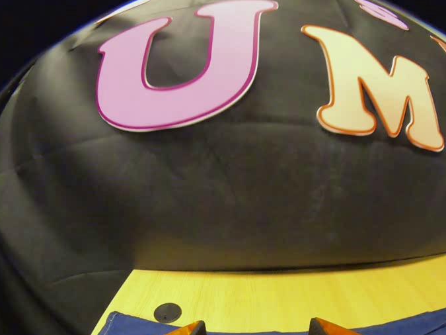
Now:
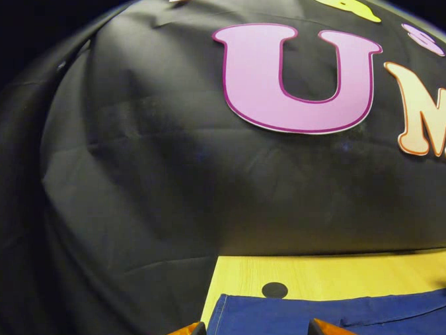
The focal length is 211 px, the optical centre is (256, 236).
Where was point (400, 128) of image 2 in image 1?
[322, 100]
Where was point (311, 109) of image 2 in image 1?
[175, 96]
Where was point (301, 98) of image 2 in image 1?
[164, 87]
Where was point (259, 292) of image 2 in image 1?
[150, 314]
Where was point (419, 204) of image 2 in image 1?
[366, 203]
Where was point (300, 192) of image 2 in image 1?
[182, 198]
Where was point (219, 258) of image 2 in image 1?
[132, 272]
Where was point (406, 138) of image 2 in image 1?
[332, 111]
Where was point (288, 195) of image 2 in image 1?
[170, 203]
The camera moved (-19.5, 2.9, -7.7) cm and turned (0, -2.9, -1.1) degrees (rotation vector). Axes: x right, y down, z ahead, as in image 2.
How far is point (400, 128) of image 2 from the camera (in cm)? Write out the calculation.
Same point in image 1: (322, 100)
Lens distortion: too large to triangulate
Estimated depth ≈ 31.8 cm
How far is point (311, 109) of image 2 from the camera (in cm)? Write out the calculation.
Same point in image 1: (175, 96)
Lens distortion: too large to triangulate
Estimated depth ≈ 30.5 cm
